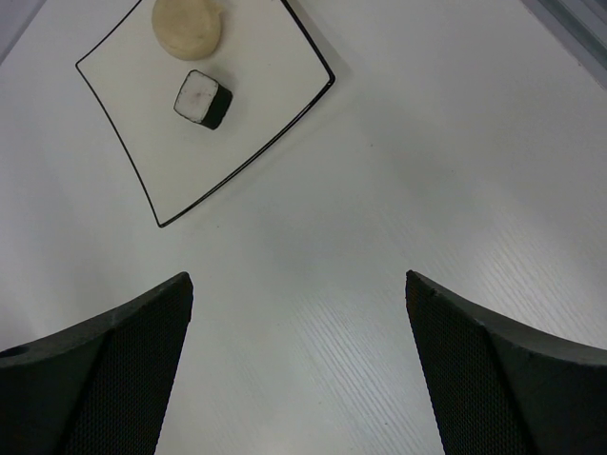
* **depth separation the white-and-black cube at <203, 99> to the square dark-edged plate at <142, 142>:** 6.0 centimetres.
* **depth at the beige ball at <187, 26>:** 32.1 centimetres.
* **the surface at <92, 365> compared to the surface at <91, 239>, nearer:** The surface at <92, 365>.
* **deeper of the surface at <399, 411> and the surface at <189, 410>:** The surface at <189, 410>.
* **sensor-to-surface at <126, 158> distance:** 40.3 centimetres.
